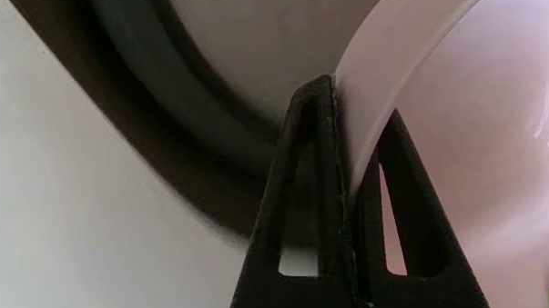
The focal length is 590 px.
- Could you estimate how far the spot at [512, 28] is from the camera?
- 167 mm
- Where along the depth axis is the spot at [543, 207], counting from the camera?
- 191 mm
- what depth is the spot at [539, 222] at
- 191 mm
